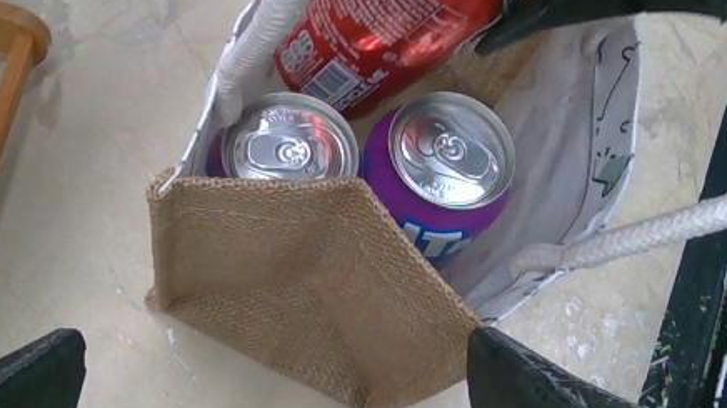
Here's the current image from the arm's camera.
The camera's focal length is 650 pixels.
[request] How far away along the pointing direction is the canvas bag located at x=319, y=280 from the gripper fingertips? Tell me briefly.
[reply] Still 85 mm.
[request] How much do the fingers need to go left or right to get in line with the canvas bag located at x=319, y=280? Tell me briefly.
[reply] 13 mm right, roughly.
